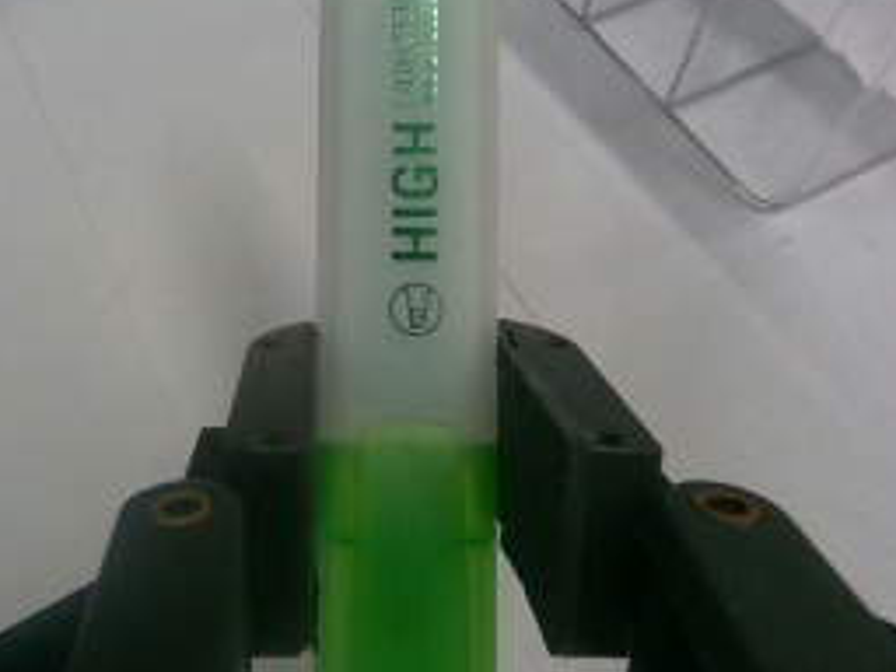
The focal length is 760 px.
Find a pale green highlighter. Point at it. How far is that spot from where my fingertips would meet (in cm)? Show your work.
Where the fingertips would meet: at (398, 386), depth ~ 11.2 cm
Pale green highlighter: at (407, 103), depth ~ 8.5 cm
Forward = object depth - fingertip depth = 8.5 - 11.2 = -2.7 cm
Right of the fingertips ~ -0.1 cm
Down from the fingertips ~ -3.3 cm
Total distance = sqrt(forward**2 + right**2 + down**2) = sqrt((-2.7)**2 + (-0.1)**2 + (-3.3)**2) = 4.3 cm
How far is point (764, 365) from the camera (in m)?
0.182
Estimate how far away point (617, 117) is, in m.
0.219
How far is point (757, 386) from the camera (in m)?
0.180
